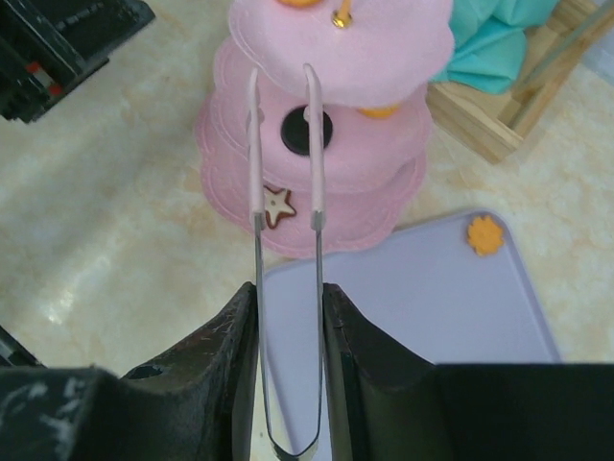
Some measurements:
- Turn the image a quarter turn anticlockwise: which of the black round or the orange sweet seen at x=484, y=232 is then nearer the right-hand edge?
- The orange sweet
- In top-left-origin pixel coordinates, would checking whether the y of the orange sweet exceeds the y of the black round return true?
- Yes
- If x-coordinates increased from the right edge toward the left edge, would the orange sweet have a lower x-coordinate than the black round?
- Yes
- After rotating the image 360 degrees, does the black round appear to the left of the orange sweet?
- Yes
